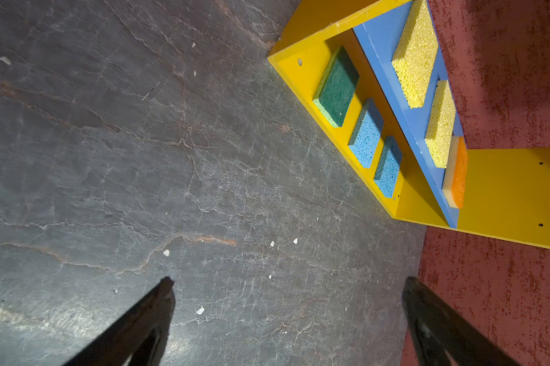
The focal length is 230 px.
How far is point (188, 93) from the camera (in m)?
0.253
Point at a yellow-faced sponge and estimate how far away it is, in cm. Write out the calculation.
Location: (442, 113)
Endpoints: (434, 162), (448, 82)
Size in the image = √((448 − 434)² + (162 − 82)²) = 81 px
Real size ≈ 13.1 cm
Depth = focal length × real size ÷ size in the image = 230 × 13.1 ÷ 81 = 37.2 cm
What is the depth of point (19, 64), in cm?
17.0
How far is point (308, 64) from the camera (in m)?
0.368
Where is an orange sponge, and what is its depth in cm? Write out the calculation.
Location: (458, 156)
Endpoints: (451, 206), (459, 136)
Size in the image = √((459 − 451)² + (206 − 136)²) = 70 px
Real size ≈ 12.9 cm
Depth = focal length × real size ÷ size in the image = 230 × 12.9 ÷ 70 = 42.4 cm
